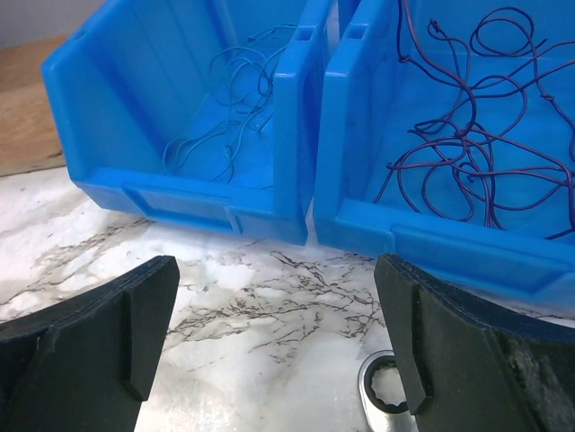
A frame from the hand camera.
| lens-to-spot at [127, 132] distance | 9.6 inches |
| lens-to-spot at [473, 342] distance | 2.9 inches |
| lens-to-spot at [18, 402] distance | 2.5 inches |
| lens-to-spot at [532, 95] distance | 10.4 inches |
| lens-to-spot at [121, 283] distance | 4.2 inches |
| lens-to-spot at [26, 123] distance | 13.4 inches |
